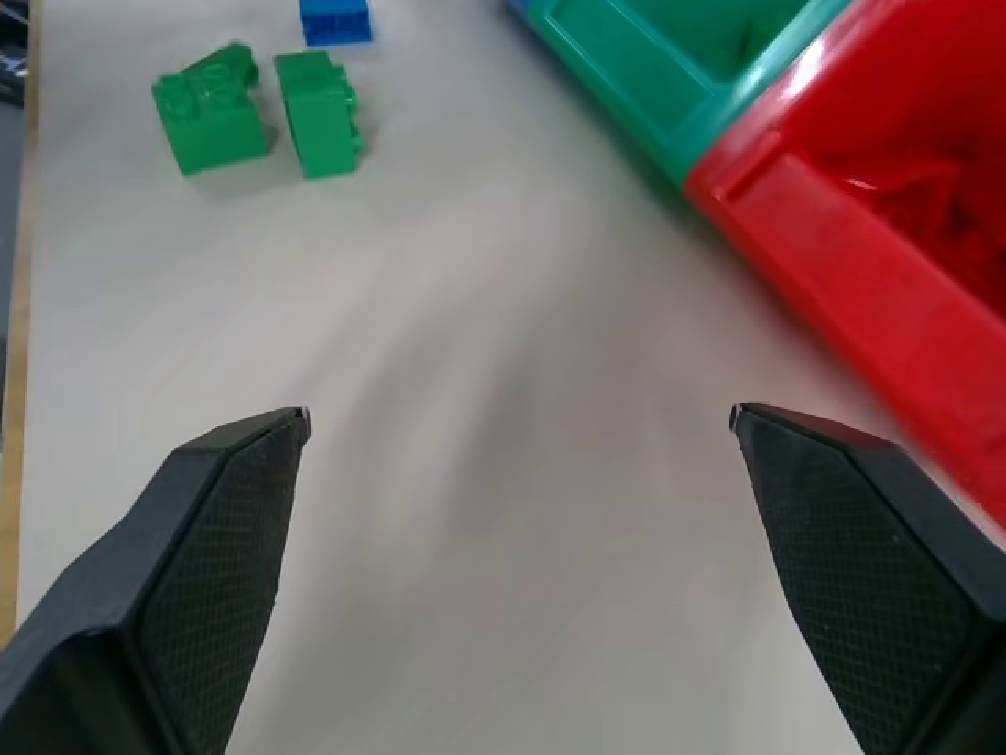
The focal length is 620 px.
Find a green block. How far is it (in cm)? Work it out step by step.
Position in the image: (319, 98)
Edge pixels: (309, 52), (336, 173)
Size in pixels = sqrt((336 - 309)^2 + (173 - 52)^2) = 124 px
Physical size ≈ 4.1 cm
Depth = focal length * physical size / size in pixels = 620 * 4.1 / 124 = 20.5 cm
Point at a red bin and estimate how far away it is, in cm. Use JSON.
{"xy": [857, 184], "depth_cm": 16.2}
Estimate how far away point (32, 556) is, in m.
0.134
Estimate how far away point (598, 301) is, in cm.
18.8
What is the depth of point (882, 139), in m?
0.179
